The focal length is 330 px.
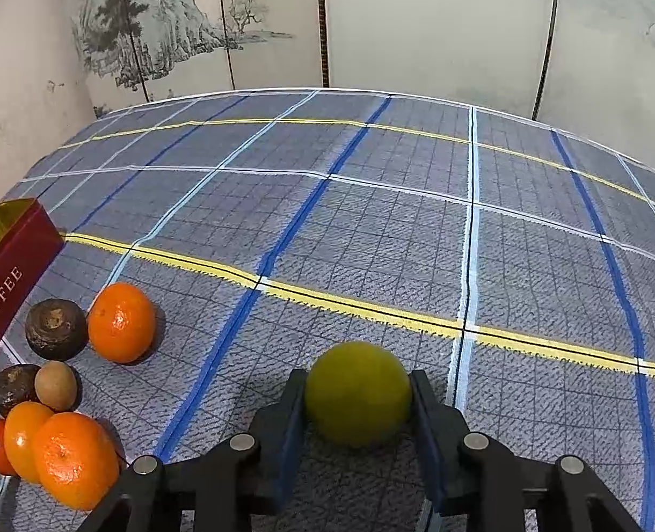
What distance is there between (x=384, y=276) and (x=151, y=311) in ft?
0.382

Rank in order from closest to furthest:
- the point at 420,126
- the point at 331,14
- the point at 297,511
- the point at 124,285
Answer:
the point at 297,511
the point at 124,285
the point at 420,126
the point at 331,14

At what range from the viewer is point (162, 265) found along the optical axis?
18.5 centimetres

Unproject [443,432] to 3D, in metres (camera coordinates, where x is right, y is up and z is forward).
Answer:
(0.030, -0.044, 0.076)

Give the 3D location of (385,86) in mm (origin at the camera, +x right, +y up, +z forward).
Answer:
(126, 422, 682)

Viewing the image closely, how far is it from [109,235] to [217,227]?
10.0 centimetres

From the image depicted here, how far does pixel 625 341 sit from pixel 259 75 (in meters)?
1.068

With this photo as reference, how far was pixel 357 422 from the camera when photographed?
93mm

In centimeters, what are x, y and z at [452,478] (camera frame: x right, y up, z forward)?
(2.8, -4.9, 6.1)

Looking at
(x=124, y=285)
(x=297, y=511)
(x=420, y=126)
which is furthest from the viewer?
(x=420, y=126)

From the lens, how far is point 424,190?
0.218 m

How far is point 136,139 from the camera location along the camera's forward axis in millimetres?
376

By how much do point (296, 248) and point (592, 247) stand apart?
0.642 feet

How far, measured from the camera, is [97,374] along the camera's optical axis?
0.134 m

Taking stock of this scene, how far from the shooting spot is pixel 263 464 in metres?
0.069

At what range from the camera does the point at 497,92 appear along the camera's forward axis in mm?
582

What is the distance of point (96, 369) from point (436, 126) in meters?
0.343

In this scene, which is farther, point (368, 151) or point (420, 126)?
point (420, 126)

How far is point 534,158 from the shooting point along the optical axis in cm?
25.7

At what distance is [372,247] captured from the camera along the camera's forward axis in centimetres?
18.1

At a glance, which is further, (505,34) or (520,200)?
(505,34)

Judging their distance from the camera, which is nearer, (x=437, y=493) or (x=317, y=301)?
(x=437, y=493)

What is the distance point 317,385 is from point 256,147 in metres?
0.249
